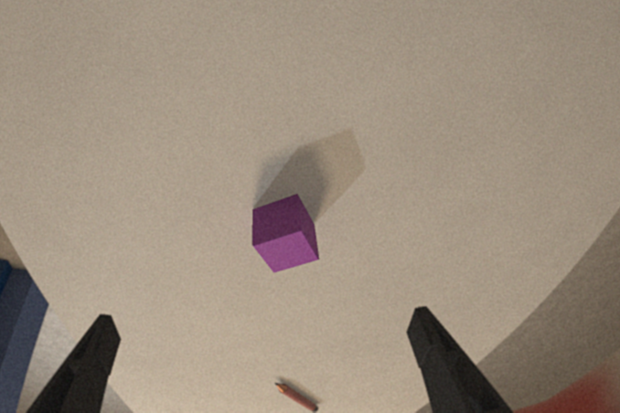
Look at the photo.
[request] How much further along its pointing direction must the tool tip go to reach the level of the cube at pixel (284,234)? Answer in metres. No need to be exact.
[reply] About 0.09m
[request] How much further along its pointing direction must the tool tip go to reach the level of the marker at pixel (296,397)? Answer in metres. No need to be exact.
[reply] About 0.17m
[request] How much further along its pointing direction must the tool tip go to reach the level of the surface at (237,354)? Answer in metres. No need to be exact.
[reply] About 0.16m
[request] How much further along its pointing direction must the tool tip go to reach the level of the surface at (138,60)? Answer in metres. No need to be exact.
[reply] About 0.10m
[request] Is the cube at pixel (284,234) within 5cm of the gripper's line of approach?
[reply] Yes
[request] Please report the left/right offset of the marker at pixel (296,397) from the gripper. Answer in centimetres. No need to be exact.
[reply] 5cm right
